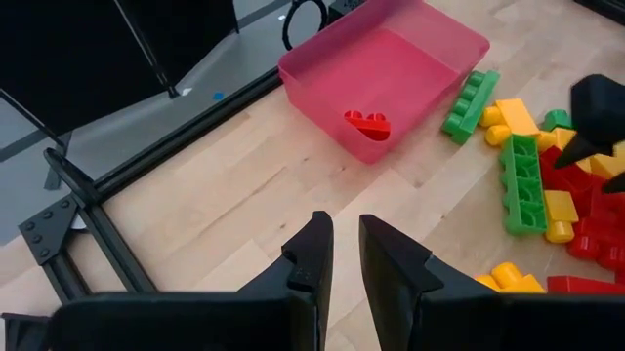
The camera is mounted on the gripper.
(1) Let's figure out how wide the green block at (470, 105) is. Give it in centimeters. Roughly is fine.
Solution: I'd estimate 4 centimeters.
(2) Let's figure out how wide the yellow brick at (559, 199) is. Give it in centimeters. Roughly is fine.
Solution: I'd estimate 3 centimeters.
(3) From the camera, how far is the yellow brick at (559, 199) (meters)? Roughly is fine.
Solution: 0.37 meters.
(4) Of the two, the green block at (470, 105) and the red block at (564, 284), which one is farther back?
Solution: The green block is the farther one.
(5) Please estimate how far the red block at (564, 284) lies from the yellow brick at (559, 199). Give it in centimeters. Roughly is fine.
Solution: About 10 centimeters apart.
